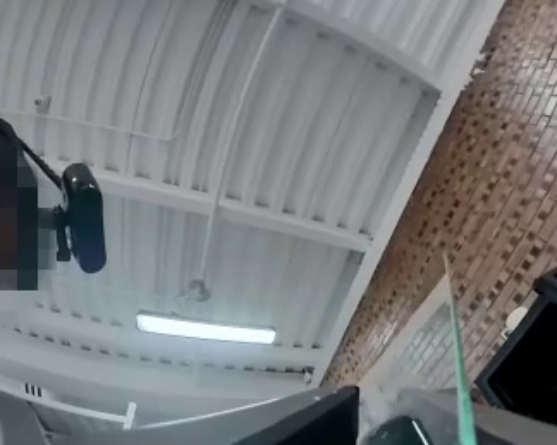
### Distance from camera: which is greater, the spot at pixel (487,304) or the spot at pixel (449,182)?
spot at pixel (449,182)

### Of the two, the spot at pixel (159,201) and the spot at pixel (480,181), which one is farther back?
spot at pixel (159,201)

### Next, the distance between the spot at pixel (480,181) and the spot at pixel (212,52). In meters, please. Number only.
2.01

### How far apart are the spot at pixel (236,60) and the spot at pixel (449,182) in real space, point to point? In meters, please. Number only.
1.73

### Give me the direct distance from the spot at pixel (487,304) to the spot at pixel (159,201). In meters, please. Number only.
2.30

